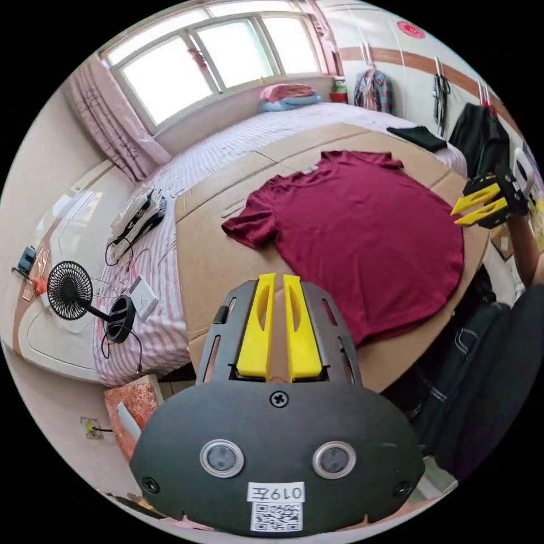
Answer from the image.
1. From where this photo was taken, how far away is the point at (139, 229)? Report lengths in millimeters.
609
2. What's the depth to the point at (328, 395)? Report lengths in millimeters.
46
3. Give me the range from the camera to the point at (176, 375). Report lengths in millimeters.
479
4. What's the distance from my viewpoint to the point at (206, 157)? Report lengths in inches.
37.0
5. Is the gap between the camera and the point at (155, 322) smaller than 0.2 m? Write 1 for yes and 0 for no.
0
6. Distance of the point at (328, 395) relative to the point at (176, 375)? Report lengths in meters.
0.687
